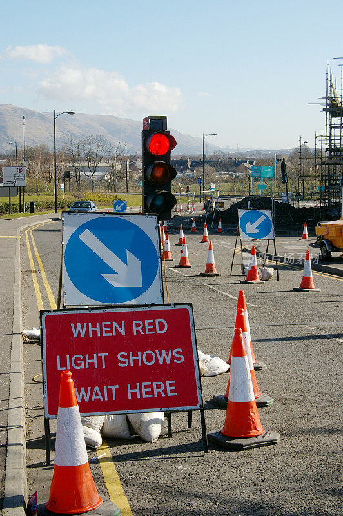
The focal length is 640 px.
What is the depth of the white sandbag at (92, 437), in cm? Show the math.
Edge pixels: (92, 428), (92, 448)
Real span ≈ 16.9 cm
Span in pixels = 448 - 428 = 20 px
Depth = focal length × real span / span in pixels = 640 × 16.9 / 20 = 540.8 cm
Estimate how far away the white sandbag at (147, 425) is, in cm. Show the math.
Edge pixels: (127, 417), (164, 418)
Real span ≈ 31.5 cm
Span in pixels = √((164 - 127)² + (418 - 417)²) = 37 px
Depth = focal length × real span / span in pixels = 640 × 31.5 / 37 = 544.9 cm
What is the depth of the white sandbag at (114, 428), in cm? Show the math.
Edge pixels: (101, 431), (129, 431)
Real span ≈ 24.8 cm
Span in pixels = 129 - 101 = 28 px
Depth = focal length × real span / span in pixels = 640 × 24.8 / 28 = 566.9 cm
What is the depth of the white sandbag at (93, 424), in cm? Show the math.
Edge pixels: (81, 420), (104, 420)
Real span ≈ 19.7 cm
Span in pixels = 104 - 81 = 23 px
Depth = focal length × real span / span in pixels = 640 × 19.7 / 23 = 548.2 cm
